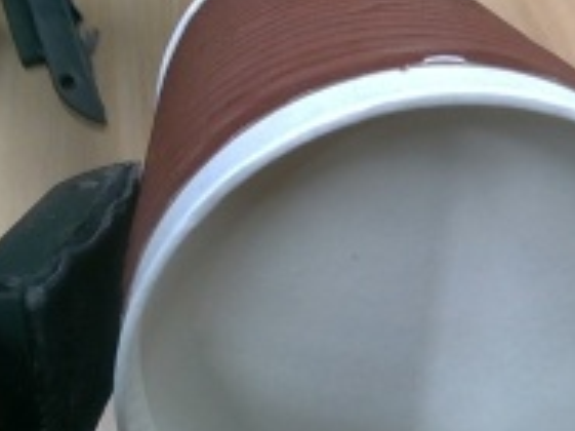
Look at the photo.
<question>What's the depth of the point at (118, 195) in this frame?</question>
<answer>~9.0 cm</answer>
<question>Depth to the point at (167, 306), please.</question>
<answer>~6.9 cm</answer>
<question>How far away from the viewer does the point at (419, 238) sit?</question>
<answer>~6.7 cm</answer>
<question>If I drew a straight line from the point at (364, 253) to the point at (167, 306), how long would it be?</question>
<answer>~2.1 cm</answer>
